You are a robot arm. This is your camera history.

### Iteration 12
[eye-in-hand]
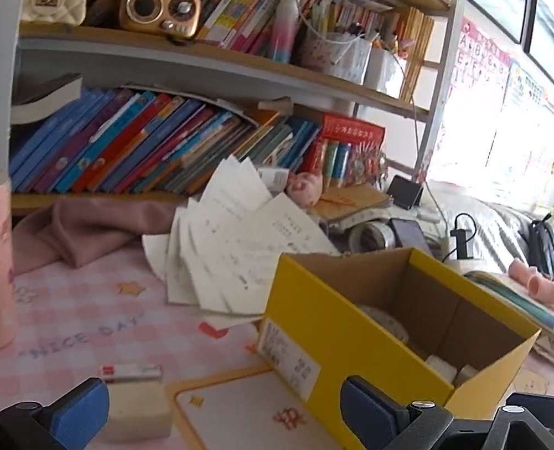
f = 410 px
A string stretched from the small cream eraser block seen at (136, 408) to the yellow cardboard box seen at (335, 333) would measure 0.18 meters.

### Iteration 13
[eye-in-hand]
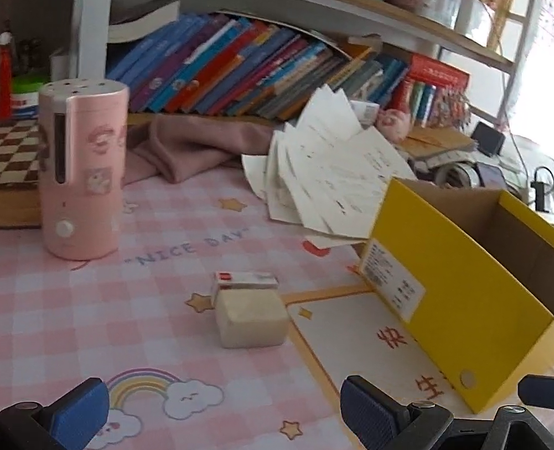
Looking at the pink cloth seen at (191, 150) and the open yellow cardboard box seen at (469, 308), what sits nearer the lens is the open yellow cardboard box.
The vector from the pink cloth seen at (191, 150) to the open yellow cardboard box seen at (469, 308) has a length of 0.44 meters.

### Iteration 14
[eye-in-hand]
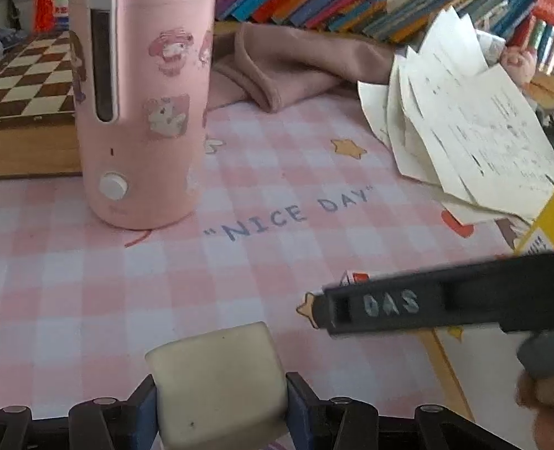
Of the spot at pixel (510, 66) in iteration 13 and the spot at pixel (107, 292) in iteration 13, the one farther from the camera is the spot at pixel (510, 66) in iteration 13.
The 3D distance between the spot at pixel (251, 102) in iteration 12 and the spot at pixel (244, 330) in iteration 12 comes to 0.61 meters.

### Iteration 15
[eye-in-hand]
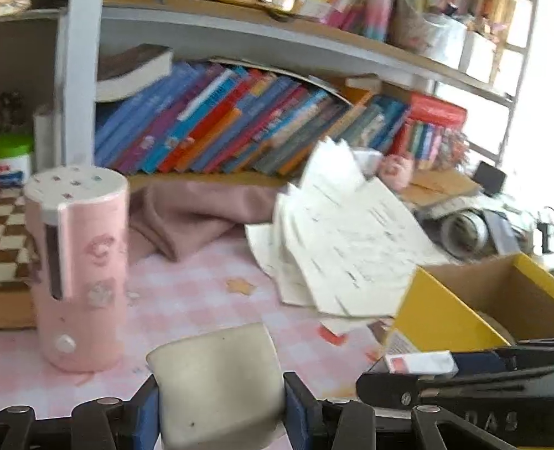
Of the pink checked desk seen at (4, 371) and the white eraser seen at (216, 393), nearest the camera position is the white eraser.
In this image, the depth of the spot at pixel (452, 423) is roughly 0.08 meters.
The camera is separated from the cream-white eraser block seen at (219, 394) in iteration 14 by 0.13 meters.
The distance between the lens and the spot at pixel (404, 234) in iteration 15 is 0.73 meters.
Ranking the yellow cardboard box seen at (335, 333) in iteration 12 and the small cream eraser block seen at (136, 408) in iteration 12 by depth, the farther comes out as the yellow cardboard box.
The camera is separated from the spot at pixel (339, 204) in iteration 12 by 0.89 meters.
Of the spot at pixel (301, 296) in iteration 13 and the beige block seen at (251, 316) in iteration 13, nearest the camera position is the beige block seen at (251, 316) in iteration 13.
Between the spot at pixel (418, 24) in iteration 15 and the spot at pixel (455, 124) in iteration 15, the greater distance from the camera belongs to the spot at pixel (455, 124) in iteration 15.
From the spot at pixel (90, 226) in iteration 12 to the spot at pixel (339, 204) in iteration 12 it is 0.52 meters.
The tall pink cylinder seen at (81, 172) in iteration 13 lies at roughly 0.33 meters from the camera.
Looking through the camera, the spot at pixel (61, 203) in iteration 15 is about 0.25 meters away.
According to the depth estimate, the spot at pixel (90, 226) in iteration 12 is 0.57 meters from the camera.
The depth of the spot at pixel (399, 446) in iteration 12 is 0.07 meters.
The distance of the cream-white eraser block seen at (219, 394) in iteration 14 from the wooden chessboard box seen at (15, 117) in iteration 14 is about 0.27 meters.
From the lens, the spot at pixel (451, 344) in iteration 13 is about 0.34 meters away.
